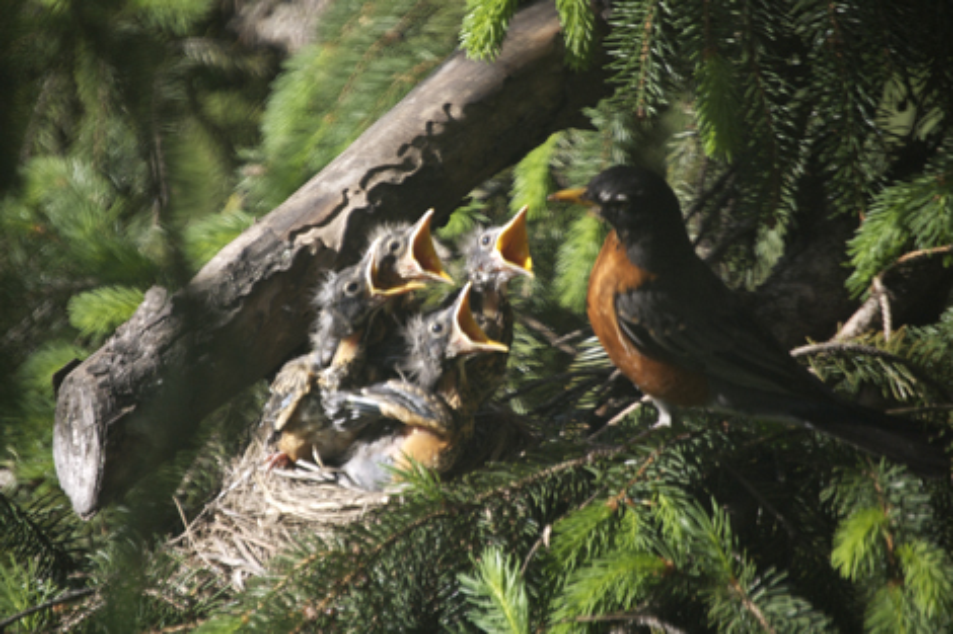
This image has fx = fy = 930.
Lengthwise, the bird nest at (301, 501) comes in at around 19.5cm.
The nearer to the camera, of the adult robin at (708, 329) and the bird nest at (301, 501), is the adult robin.
The maximum extent of the adult robin at (708, 329) is roughly 20.7cm.
The segment joining the adult robin at (708, 329) and the bird nest at (301, 501) has a length of 22.8cm.
